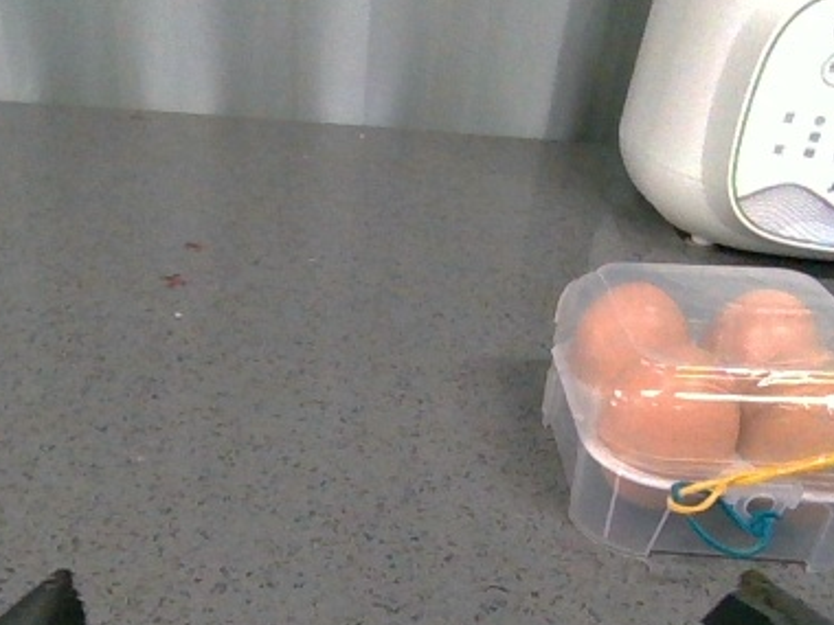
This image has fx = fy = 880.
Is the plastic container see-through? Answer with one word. Yes
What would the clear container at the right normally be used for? Storing or carrying eggs
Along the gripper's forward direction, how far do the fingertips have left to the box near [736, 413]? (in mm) 150 mm
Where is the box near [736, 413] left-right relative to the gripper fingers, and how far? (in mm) 117 mm to the right
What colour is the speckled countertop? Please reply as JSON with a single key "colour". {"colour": "grey"}
